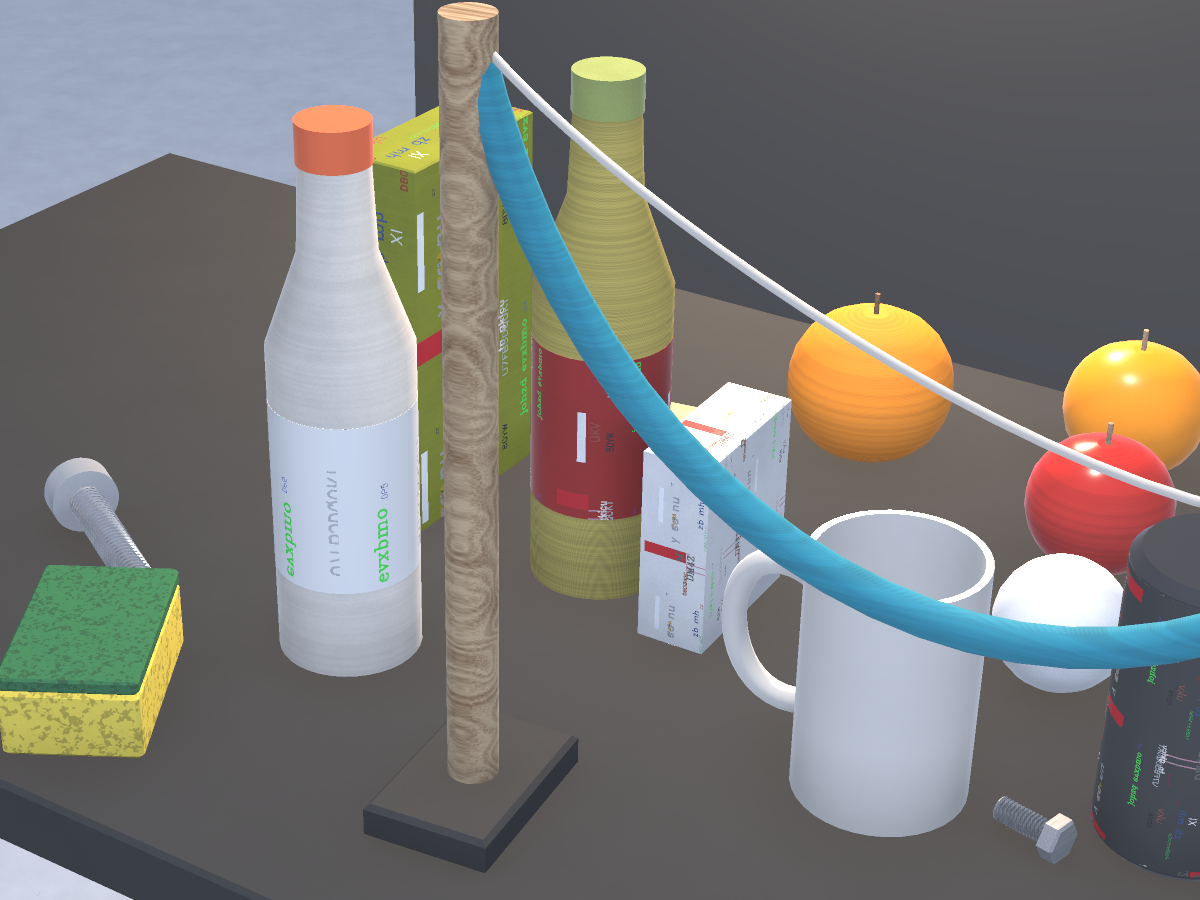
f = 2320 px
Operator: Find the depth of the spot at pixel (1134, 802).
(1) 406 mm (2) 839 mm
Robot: 2
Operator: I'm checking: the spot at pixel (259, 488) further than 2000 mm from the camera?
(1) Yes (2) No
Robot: 2
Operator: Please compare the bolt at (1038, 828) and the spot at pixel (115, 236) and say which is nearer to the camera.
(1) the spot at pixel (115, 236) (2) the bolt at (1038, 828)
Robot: 2
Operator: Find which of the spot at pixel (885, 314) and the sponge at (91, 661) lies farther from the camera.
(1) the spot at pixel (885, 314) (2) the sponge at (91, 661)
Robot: 1
